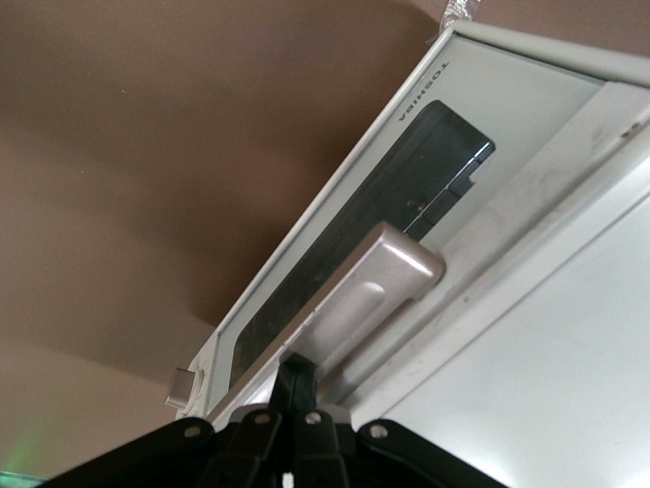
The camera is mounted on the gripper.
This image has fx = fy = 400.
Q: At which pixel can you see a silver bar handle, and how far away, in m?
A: 354,300, 0.14 metres
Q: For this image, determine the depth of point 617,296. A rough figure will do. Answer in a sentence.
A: I'd estimate 0.12 metres.
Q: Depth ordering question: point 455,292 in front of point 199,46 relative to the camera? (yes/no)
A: yes
